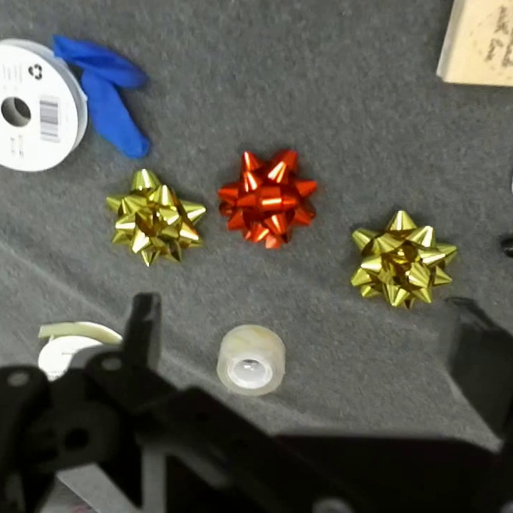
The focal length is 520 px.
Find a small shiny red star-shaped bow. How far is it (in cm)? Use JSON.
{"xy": [266, 205], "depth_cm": 33.4}
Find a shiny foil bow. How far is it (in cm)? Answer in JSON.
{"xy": [399, 273], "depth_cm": 35.2}
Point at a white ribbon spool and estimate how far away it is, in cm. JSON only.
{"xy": [19, 97], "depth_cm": 32.8}
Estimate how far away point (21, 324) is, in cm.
45.6
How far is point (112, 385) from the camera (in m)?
0.11
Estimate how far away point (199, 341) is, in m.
0.44
